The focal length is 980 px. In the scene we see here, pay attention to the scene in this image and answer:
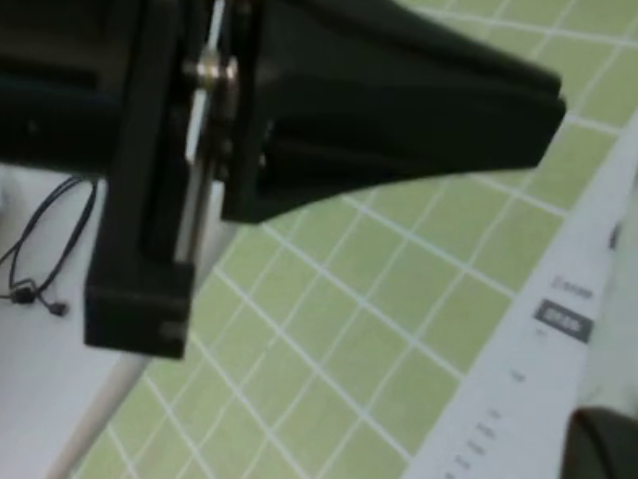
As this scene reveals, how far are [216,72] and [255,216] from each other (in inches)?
1.59

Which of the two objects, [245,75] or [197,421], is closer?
[245,75]

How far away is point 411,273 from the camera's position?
1.468ft

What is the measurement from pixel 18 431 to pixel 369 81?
1.911 ft

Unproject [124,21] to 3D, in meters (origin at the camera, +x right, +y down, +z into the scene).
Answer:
(-0.036, -0.040, 0.177)

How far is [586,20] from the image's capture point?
44.0 cm

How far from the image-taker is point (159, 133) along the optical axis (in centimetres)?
17.0

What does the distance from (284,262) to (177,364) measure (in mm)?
94

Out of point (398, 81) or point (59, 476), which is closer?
point (398, 81)

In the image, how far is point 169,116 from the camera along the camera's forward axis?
0.591 feet

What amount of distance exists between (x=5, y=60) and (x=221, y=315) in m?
0.387

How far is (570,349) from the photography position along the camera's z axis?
359 mm

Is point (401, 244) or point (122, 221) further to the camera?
point (401, 244)

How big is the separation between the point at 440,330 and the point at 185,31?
255mm

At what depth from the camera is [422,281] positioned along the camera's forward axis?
1.439 feet

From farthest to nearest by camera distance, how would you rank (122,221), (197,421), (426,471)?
1. (197,421)
2. (426,471)
3. (122,221)

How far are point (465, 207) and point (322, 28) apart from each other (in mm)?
262

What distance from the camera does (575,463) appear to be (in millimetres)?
120

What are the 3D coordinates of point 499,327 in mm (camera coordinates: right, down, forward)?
(70, 34, 391)

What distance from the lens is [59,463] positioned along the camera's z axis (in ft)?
2.053

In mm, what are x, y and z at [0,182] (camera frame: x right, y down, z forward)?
(-331, -59, 1007)

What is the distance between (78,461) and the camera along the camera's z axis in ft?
2.003

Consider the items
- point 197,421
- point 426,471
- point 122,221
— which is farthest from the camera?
point 197,421
